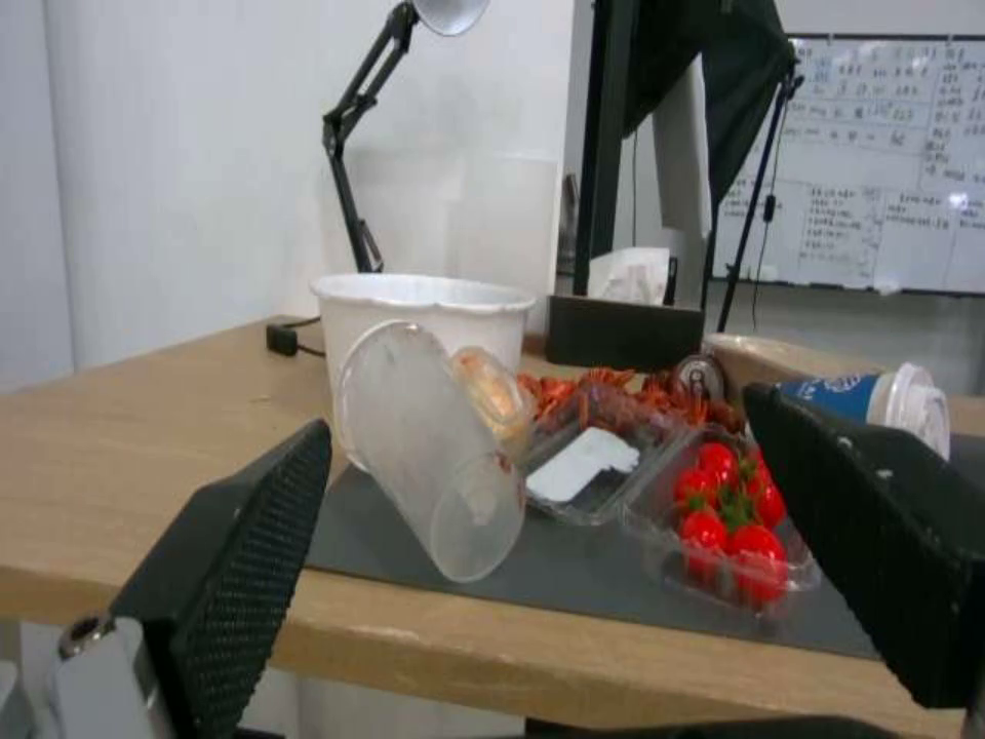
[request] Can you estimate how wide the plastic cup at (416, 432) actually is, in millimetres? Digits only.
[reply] 66
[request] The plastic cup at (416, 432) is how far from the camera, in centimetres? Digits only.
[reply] 26.8
